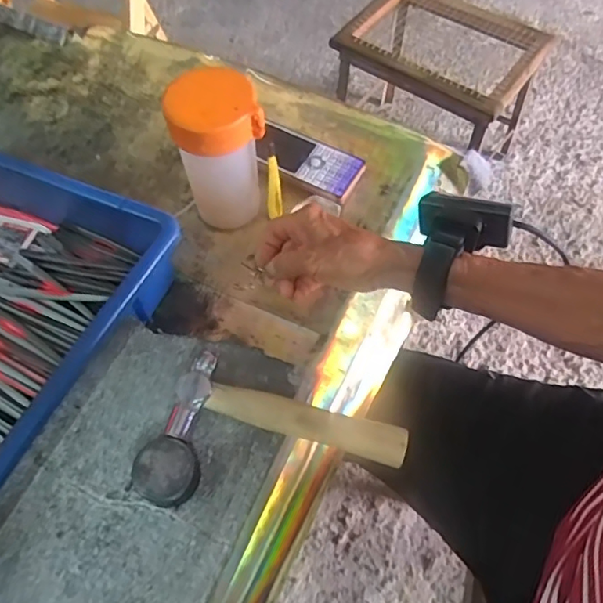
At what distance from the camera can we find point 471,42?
4.715ft

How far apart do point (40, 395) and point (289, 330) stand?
7.65 inches

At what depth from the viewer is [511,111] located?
1.206m

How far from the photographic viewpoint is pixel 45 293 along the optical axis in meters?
0.427

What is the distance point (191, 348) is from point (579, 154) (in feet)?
3.954

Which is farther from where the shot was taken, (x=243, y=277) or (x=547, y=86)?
(x=547, y=86)

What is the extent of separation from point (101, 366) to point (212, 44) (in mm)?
1345

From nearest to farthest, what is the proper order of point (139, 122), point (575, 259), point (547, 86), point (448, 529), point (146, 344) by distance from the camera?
point (146, 344) → point (448, 529) → point (139, 122) → point (575, 259) → point (547, 86)

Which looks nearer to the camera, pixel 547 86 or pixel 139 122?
pixel 139 122

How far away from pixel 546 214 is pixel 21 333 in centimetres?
110.0

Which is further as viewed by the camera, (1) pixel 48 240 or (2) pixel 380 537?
(2) pixel 380 537

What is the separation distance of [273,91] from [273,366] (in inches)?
13.39

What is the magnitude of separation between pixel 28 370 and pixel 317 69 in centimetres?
124.5

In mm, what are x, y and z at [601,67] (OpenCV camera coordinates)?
(784, -610, 1420)

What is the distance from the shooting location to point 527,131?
131.0 cm

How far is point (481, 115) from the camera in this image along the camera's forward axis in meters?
0.938

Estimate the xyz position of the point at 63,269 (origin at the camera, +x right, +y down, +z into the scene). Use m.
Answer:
(-0.192, -0.026, 0.441)

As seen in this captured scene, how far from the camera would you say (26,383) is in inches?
15.68

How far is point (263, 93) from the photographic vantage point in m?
0.585

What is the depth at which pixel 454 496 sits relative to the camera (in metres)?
0.447

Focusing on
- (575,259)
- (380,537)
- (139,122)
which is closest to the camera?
(139,122)

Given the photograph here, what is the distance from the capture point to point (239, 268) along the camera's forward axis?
48.9 cm

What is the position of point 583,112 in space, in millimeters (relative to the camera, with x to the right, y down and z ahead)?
(695, -467, 1343)
